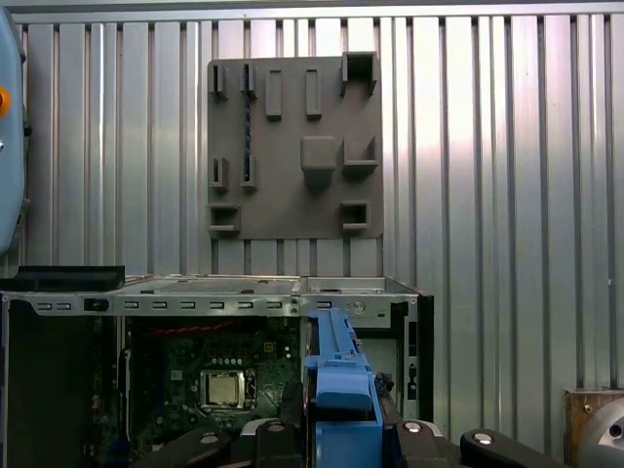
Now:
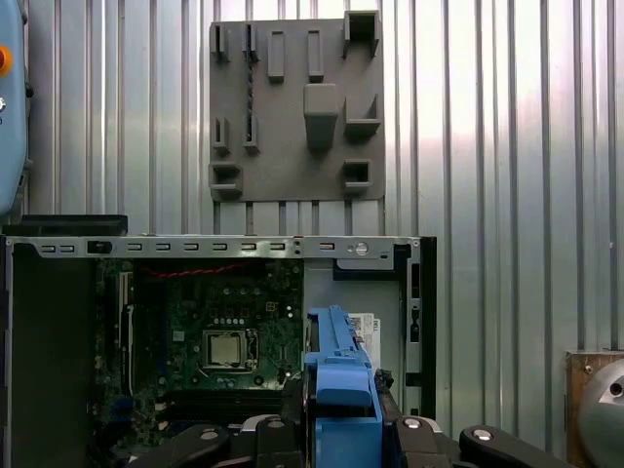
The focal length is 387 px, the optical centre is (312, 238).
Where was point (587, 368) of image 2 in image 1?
[586, 407]
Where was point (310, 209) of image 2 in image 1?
[308, 246]
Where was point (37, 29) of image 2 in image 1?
[35, 65]
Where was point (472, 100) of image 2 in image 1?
[470, 138]
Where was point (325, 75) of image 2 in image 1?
[322, 114]
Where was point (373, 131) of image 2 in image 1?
[371, 170]
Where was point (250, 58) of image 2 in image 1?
[247, 97]
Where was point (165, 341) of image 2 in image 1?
[163, 382]
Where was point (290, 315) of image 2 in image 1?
[288, 355]
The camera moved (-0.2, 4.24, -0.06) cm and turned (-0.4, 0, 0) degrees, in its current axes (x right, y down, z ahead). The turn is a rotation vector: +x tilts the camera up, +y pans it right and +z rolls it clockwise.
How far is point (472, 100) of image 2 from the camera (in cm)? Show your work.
Match in image 1: (470, 138)
Lens distortion: small
Corrected for the turn = (470, 138) rotated by (0.4, 0, 0) degrees = (470, 135)
Shift in y = 135 - 100 = 35 px
Pixels from centre = 135 - 238 = -103 px
Depth = (focal length · move down - pixels from centre · move ahead) / shift = (387 · 4.24 - (-103) · (-0.06)) / 35 = (1640.88 - 6.18) / 35 = 1634.7 / 35 = 46.7 cm
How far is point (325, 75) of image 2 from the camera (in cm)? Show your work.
Match in image 1: (322, 114)
Lens distortion: small
Corrected for the turn = (322, 114) rotated by (0.4, 0, 0) degrees = (322, 111)
Shift in y = 111 - 75 = 36 px
Pixels from centre = 111 - 238 = -127 px
Depth = (focal length · move down - pixels from centre · move ahead) / shift = (387 · 4.24 - (-127) · (-0.06)) / 36 = (1640.88 - 7.62) / 36 = 1633.26 / 36 = 45.4 cm
